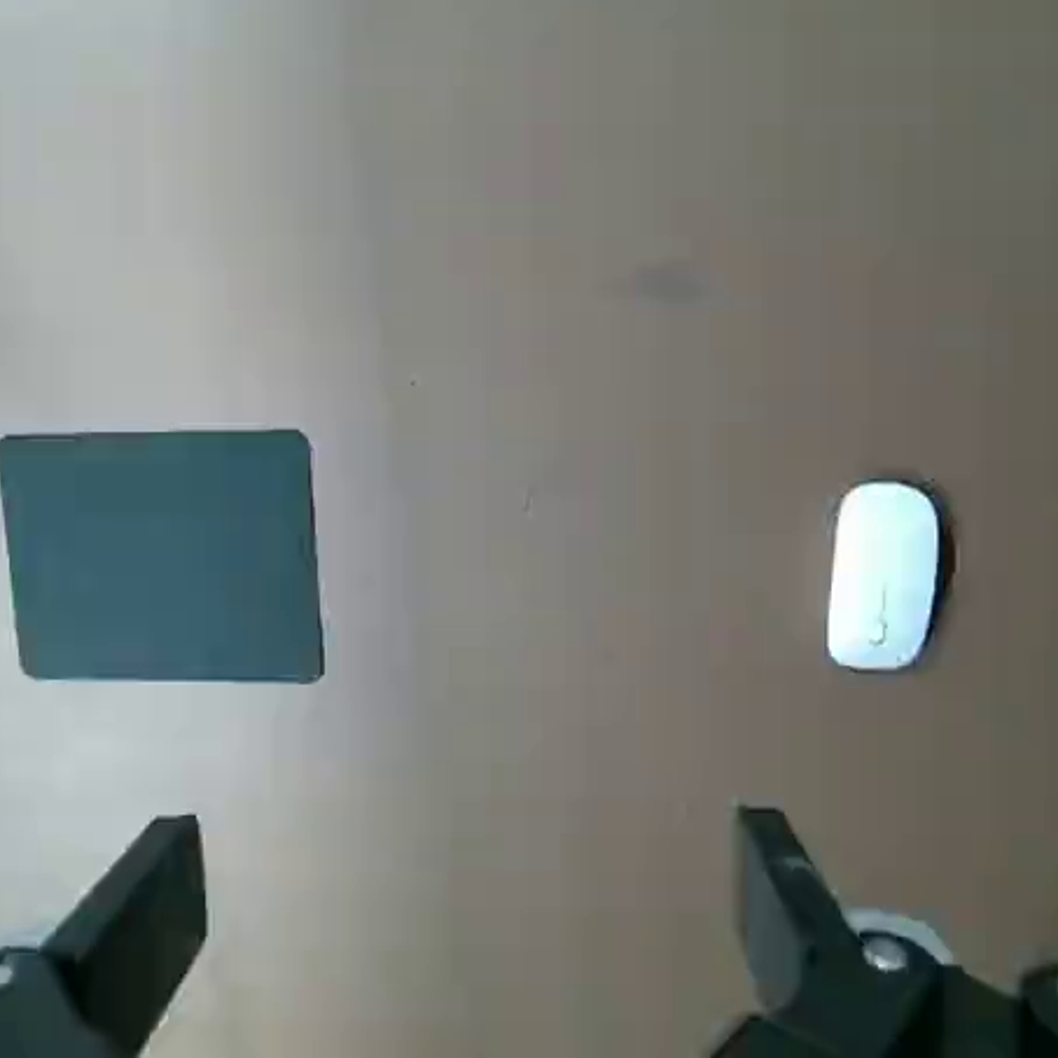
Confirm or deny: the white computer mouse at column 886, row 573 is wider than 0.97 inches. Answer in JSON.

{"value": true}

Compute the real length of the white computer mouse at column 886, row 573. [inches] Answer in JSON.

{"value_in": 4.4}

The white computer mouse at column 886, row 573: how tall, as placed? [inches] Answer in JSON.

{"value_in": 0.8}

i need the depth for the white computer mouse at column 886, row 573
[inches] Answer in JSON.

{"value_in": 20.4}

